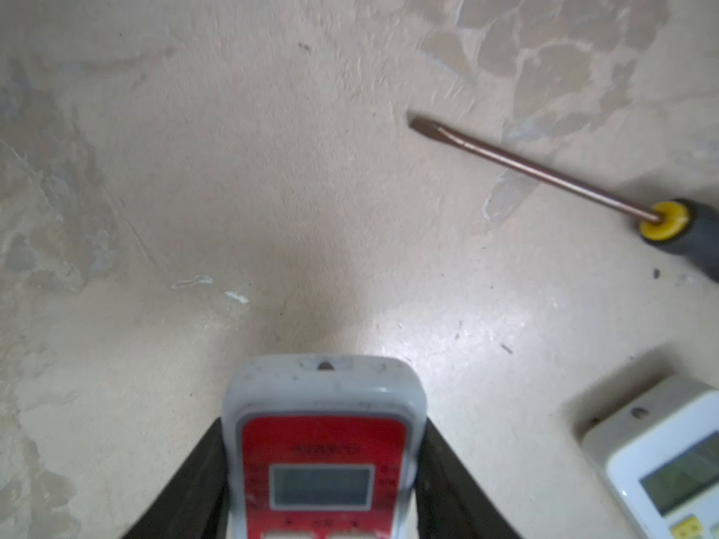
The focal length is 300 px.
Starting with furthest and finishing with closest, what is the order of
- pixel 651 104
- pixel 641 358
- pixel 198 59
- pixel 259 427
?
pixel 641 358 → pixel 651 104 → pixel 198 59 → pixel 259 427

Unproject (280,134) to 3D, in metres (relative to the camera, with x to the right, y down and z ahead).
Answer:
(-0.031, -0.048, 0.110)

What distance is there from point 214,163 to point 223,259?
0.035m

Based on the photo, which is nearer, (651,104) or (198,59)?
(198,59)

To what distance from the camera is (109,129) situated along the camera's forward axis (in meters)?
0.100

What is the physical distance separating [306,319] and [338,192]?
0.051 meters

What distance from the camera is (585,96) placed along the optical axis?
0.124 m

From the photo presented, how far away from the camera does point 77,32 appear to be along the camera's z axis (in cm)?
9.2

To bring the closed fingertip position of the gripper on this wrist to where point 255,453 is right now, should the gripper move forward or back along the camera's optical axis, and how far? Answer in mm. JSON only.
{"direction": "back", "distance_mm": 19}

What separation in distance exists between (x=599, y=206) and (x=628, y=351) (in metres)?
0.064

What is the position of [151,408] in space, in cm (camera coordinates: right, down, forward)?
(-9.4, 5.9, 12.6)

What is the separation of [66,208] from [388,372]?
0.436ft

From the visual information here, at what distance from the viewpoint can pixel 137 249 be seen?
0.364ft

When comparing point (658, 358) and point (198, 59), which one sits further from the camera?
point (658, 358)

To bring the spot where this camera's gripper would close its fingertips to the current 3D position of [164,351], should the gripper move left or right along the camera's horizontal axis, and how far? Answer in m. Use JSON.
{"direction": "left", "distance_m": 0.071}

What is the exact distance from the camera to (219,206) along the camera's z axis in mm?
112

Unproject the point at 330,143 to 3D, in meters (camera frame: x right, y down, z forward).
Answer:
(-0.012, -0.045, 0.113)

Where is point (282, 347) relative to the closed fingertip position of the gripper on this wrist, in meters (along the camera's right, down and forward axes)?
(-0.020, -0.017, 0.034)

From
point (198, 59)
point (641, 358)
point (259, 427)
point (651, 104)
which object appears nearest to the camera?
point (259, 427)

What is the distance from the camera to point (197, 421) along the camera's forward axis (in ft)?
0.429

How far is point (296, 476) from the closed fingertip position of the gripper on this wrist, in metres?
0.016

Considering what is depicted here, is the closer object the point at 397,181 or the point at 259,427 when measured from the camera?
the point at 259,427

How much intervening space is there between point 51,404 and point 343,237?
149 millimetres

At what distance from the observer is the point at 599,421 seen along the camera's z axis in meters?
0.158

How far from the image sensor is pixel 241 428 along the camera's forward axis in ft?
0.240

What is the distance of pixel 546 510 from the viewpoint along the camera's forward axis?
166 mm

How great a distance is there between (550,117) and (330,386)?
0.403 feet
